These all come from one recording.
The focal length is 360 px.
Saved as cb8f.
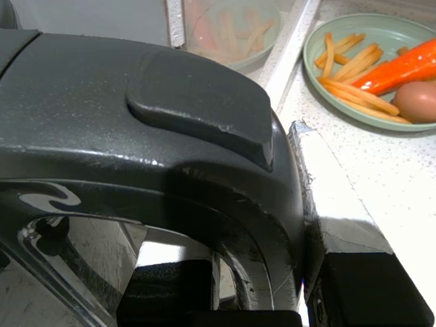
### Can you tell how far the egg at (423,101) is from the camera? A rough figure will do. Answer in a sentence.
The distance from the camera to the egg at (423,101) is 15 in.

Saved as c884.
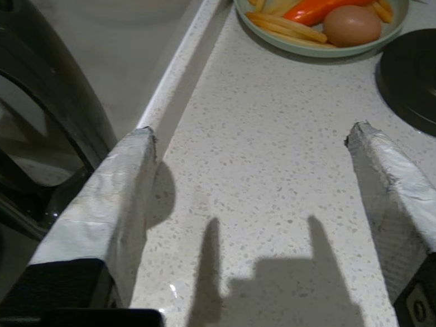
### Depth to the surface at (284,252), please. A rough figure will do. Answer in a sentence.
The scene depth at the surface at (284,252) is 11 in.

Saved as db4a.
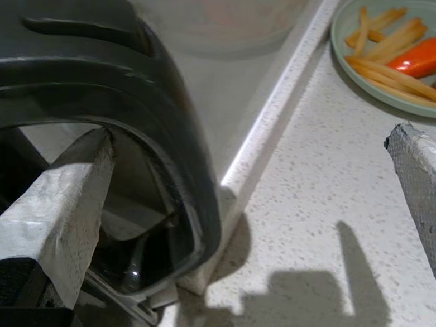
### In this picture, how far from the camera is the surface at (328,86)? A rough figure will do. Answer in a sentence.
The distance between the lens and the surface at (328,86) is 14 in.

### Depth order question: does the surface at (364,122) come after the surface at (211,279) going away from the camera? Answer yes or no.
Yes

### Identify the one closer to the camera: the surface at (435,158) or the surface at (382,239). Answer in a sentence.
Between the surface at (382,239) and the surface at (435,158), the nearer to the camera turns out to be the surface at (435,158).

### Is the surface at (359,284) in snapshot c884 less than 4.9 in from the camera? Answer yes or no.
No

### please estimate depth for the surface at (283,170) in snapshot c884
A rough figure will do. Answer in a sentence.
In camera coordinates, the surface at (283,170) in snapshot c884 has a depth of 13 in.

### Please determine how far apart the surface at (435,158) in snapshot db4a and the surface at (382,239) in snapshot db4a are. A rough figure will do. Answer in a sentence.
The surface at (435,158) in snapshot db4a and the surface at (382,239) in snapshot db4a are 8 in apart.

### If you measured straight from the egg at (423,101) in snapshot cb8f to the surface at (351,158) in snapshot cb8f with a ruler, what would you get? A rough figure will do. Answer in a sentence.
From the egg at (423,101) in snapshot cb8f to the surface at (351,158) in snapshot cb8f it is 4 in.

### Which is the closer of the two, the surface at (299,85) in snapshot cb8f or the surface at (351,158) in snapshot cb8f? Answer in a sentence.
Between the surface at (299,85) in snapshot cb8f and the surface at (351,158) in snapshot cb8f, the lens is nearest to the surface at (351,158) in snapshot cb8f.

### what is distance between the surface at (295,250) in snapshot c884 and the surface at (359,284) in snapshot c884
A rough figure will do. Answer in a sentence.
Measured in 3D, the distance from the surface at (295,250) in snapshot c884 to the surface at (359,284) in snapshot c884 is 2 in.

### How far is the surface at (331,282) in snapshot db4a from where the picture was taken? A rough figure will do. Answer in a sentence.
The surface at (331,282) in snapshot db4a has a depth from the camera of 10 in.

